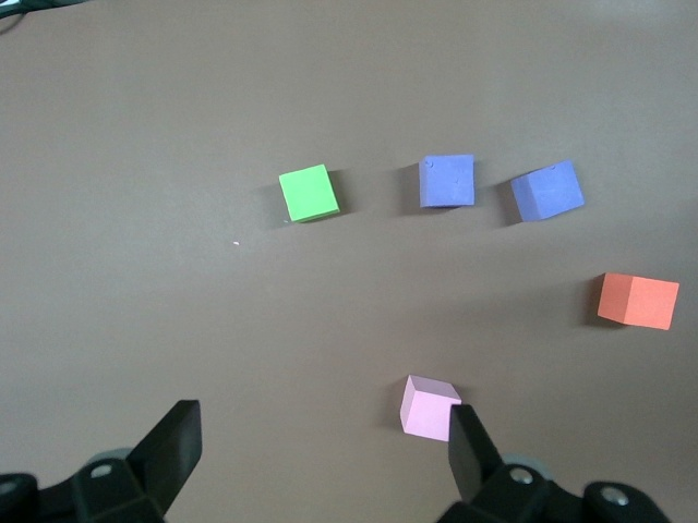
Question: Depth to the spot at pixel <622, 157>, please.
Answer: That's 57.8 centimetres.

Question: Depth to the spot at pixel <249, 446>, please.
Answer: That's 61.3 centimetres.

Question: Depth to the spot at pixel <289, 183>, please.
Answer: That's 52.2 centimetres.

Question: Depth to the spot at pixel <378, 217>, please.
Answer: That's 58.6 centimetres.

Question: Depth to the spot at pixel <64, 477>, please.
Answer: That's 61.9 centimetres.

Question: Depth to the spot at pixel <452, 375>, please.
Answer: That's 60.2 centimetres.

